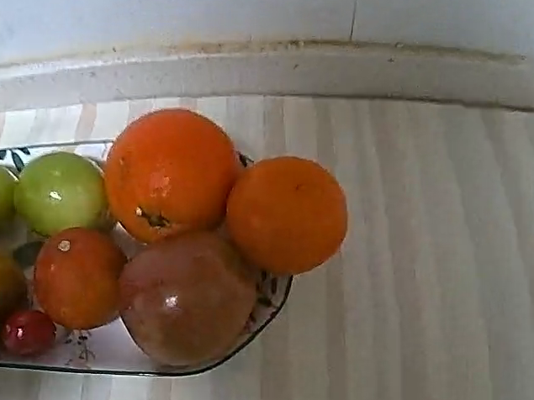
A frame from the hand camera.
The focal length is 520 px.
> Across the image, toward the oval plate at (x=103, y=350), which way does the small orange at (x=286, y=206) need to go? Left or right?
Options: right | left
left
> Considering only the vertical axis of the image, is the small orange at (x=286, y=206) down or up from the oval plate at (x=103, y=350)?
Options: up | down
up
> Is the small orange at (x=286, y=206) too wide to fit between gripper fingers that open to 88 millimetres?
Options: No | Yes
No
